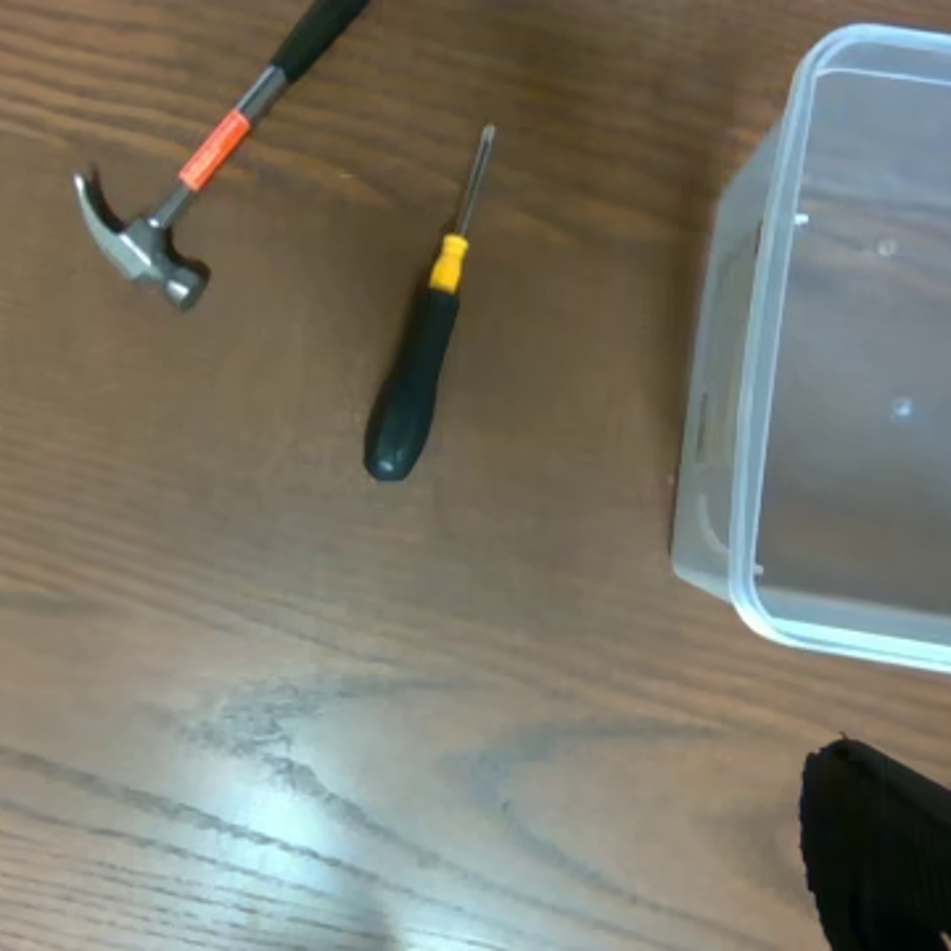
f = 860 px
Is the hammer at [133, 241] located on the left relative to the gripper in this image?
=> Yes
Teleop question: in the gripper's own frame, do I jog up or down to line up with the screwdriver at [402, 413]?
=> Down
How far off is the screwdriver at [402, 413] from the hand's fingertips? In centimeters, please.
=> 25 cm
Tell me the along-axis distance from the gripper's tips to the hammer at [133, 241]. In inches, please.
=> 11 in
